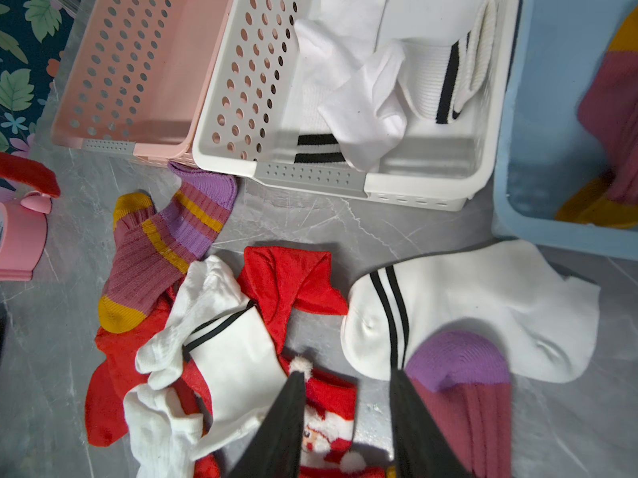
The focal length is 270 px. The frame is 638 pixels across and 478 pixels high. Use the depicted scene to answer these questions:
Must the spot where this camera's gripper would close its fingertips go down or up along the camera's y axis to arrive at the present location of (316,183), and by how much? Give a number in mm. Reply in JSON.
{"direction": "up", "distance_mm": 81}

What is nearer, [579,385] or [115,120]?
[579,385]

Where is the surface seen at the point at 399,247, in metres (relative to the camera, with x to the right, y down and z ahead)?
(0.069, 0.007, 0.221)

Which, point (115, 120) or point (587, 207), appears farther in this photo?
point (115, 120)

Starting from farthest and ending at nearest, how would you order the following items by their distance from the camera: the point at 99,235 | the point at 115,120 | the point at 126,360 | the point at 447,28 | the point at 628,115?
the point at 99,235 → the point at 115,120 → the point at 126,360 → the point at 447,28 → the point at 628,115

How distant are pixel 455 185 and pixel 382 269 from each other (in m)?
0.099

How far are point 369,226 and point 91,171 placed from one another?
43.1 cm

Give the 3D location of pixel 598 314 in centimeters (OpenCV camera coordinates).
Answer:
(18.1, 4.6, 16.0)

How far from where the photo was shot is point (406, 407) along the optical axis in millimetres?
72

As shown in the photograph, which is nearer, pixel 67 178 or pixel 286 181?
pixel 286 181

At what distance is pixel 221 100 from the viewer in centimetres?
22.3

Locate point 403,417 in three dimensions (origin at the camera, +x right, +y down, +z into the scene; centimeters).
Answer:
(2.2, 4.3, 6.9)

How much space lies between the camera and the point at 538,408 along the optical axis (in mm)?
168

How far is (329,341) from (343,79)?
22.9 cm

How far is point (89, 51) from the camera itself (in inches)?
12.26

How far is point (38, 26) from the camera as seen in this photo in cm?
53.7

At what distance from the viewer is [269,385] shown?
23.6cm

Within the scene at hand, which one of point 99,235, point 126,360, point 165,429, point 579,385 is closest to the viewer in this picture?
point 579,385

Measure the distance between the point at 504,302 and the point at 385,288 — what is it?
0.084m

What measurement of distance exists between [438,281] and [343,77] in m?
0.199

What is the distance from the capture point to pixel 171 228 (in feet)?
1.017

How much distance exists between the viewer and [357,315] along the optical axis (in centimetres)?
21.6

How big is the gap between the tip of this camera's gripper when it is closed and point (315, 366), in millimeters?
149

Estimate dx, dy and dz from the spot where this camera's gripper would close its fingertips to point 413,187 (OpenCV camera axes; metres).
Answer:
(0.043, -0.074, 0.045)

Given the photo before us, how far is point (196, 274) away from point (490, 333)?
0.869 ft

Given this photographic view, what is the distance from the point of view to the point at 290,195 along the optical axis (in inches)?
10.75

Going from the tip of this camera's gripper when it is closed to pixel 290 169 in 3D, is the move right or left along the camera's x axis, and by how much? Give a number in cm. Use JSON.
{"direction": "left", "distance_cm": 2.5}
